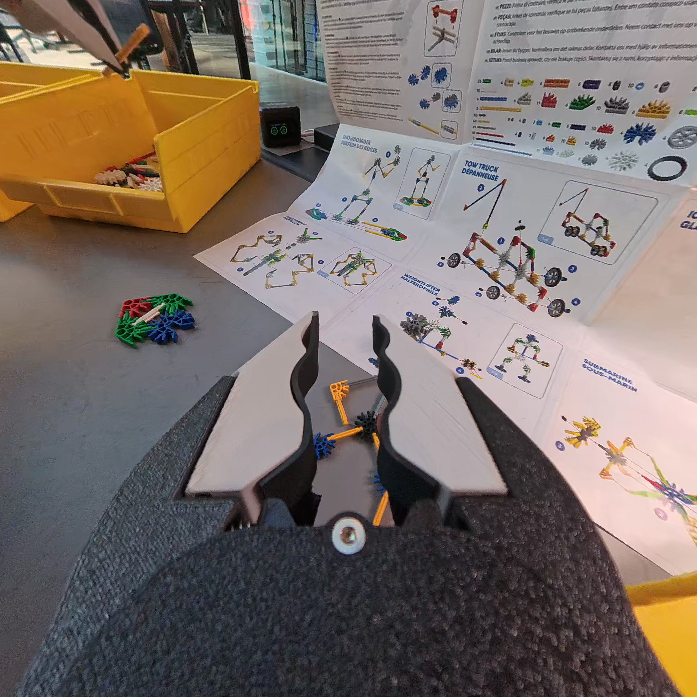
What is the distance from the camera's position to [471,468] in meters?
0.068

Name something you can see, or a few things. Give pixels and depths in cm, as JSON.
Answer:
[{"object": "rod-and-connector assembly", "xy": [367, 424], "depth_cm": 20.6}, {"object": "bench", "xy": [75, 396], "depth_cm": 21.5}]

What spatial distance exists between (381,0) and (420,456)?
405 millimetres

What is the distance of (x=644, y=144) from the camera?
21.4cm

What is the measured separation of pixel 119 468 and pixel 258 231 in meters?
0.291

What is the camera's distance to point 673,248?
0.735 ft

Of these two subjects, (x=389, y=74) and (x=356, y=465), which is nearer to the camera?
(x=356, y=465)

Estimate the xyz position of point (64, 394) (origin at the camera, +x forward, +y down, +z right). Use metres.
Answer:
(0.216, 0.034, -0.210)

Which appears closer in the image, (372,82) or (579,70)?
(579,70)

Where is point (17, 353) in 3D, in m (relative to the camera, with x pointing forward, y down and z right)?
(0.237, 0.004, -0.268)

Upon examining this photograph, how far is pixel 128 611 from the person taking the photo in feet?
0.141

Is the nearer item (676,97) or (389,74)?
(676,97)

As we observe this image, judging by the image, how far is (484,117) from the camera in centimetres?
27.7

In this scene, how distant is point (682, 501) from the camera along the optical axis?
0.613 feet

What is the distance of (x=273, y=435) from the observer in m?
0.075

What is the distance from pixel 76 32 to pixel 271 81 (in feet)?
17.249

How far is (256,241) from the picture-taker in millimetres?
355
